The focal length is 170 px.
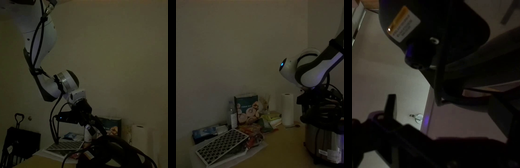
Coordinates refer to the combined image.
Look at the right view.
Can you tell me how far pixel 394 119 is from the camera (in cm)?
12.1

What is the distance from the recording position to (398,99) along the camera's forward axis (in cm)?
159.2

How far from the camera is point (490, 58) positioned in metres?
0.20

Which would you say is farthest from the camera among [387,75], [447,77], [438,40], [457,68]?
[387,75]

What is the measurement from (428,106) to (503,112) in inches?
39.58

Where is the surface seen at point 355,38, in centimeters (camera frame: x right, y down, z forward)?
(-81.8, -46.3, 164.8)

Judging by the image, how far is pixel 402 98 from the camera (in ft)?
5.27

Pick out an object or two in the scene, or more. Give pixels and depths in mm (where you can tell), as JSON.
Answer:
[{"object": "cable", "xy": [440, 77]}, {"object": "dark lid", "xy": [464, 25], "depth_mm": 148}]

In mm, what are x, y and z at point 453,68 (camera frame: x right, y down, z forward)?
(23, -22, 236)

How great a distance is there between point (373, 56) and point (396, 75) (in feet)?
0.98

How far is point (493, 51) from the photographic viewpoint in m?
0.19

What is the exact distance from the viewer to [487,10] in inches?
5.66

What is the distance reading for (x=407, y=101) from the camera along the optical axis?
1612 mm

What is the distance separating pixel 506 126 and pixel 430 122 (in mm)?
990

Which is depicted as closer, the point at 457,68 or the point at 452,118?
the point at 457,68

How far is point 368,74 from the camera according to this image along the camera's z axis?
156.6 centimetres

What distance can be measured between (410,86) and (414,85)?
35mm

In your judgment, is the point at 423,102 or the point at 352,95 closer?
the point at 352,95
